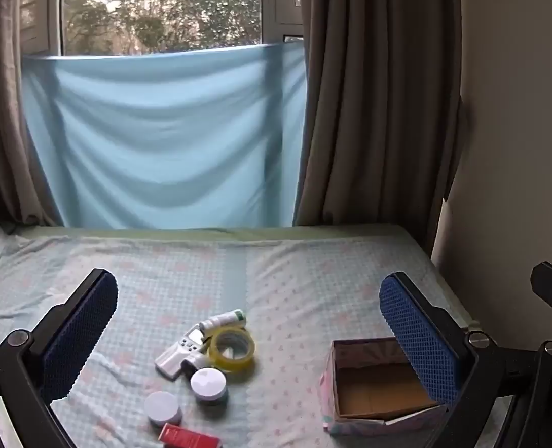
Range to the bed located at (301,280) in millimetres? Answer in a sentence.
From the viewpoint of this photo, the bed located at (301,280) is 888 millimeters away.
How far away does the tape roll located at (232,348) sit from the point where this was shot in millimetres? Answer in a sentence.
The range from the camera to the tape roll located at (232,348) is 684 millimeters.
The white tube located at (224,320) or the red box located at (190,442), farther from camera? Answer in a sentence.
Between the white tube located at (224,320) and the red box located at (190,442), the one lying at greater depth is the white tube.
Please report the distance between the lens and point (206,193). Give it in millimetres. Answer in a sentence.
The camera sees point (206,193) at a depth of 1266 millimeters.
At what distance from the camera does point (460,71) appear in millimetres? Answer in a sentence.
Point (460,71) has a depth from the camera of 832 millimeters.
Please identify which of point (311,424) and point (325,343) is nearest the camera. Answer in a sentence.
When point (311,424) and point (325,343) are compared by distance to the camera, the closer is point (311,424).
